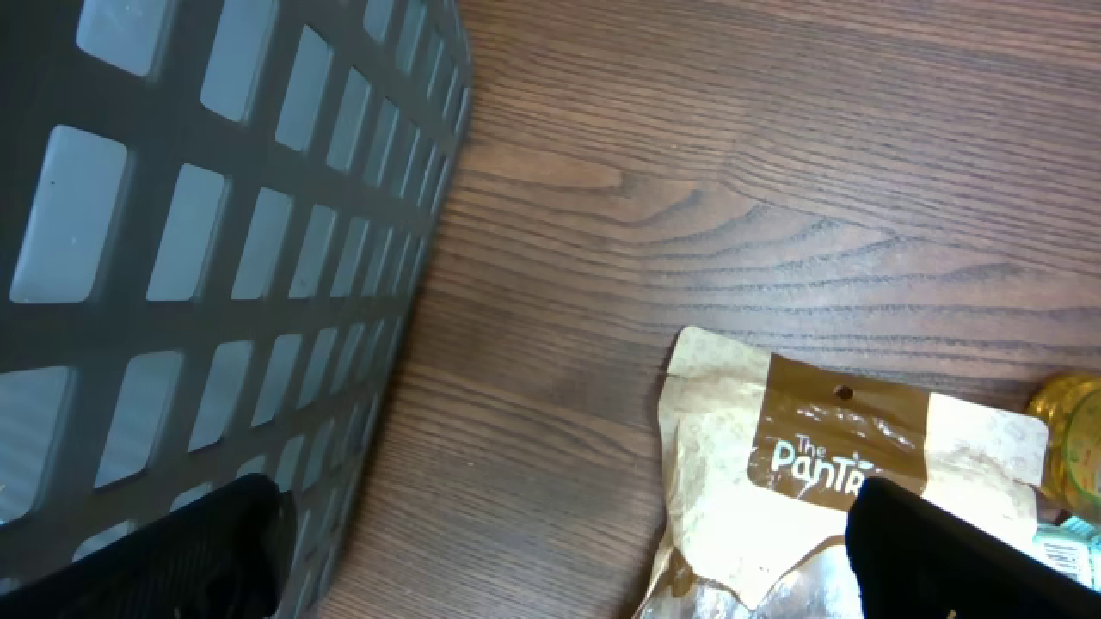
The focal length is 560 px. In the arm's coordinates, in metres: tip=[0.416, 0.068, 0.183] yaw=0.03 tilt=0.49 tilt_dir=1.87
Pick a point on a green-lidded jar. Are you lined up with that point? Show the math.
Green-lidded jar: at (1064, 404)
Spot straight below the gripper: (602, 385)
Offset right in the image: about 0.193 m
Offset up in the image: about -0.002 m
Image right, in the arm's axes = (cos(yaw), sin(yaw)) = (cos(0.03), sin(0.03)) = (1.000, 0.030)
Image up, in the arm's axes = (-sin(yaw), cos(yaw)) = (-0.030, 1.000)
Move = offset right * image right + offset up * image up = 0.193 * (1.000, 0.030) + (-0.002) * (-0.030, 1.000) = (0.193, 0.004) m
Target = tip + move = (0.416, 0.068) + (0.193, 0.004) = (0.609, 0.072) m
Length of the move = sqrt(0.193^2 + 0.004^2) = 0.193 m
Lined up (within 0.02 m)? 0.193 >= 0.02, so no
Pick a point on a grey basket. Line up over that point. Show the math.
Grey basket: at (231, 131)
Spot straight below the gripper: (602, 385)
Offset right in the image: about -0.066 m
Offset up in the image: about 0.070 m
Image right, in the arm's axes = (cos(yaw), sin(yaw)) = (cos(0.03), sin(0.03)) = (1.000, 0.030)
Image up, in the arm's axes = (-sin(yaw), cos(yaw)) = (-0.030, 1.000)
Move = offset right * image right + offset up * image up = -0.066 * (1.000, 0.030) + 0.070 * (-0.030, 1.000) = (-0.068, 0.068) m
Target = tip + move = (0.416, 0.068) + (-0.068, 0.068) = (0.348, 0.136) m
Length of the move = sqrt((-0.068)^2 + 0.068^2) = 0.096 m
Already lined up (within 0.02 m)? 0.096 >= 0.02, so no
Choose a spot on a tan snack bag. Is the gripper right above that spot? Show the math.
Tan snack bag: at (781, 429)
Spot straight below the gripper: (602, 385)
Offset right in the image: about 0.079 m
Offset up in the image: about -0.013 m
Image right, in the arm's axes = (cos(yaw), sin(yaw)) = (cos(0.03), sin(0.03)) = (1.000, 0.030)
Image up, in the arm's axes = (-sin(yaw), cos(yaw)) = (-0.030, 1.000)
Move = offset right * image right + offset up * image up = 0.079 * (1.000, 0.030) + (-0.013) * (-0.030, 1.000) = (0.079, -0.011) m
Target = tip + move = (0.416, 0.068) + (0.079, -0.011) = (0.495, 0.057) m
Length of the move = sqrt(0.079^2 + (-0.011)^2) = 0.080 m
Lined up (within 0.02 m)? 0.080 >= 0.02, so no
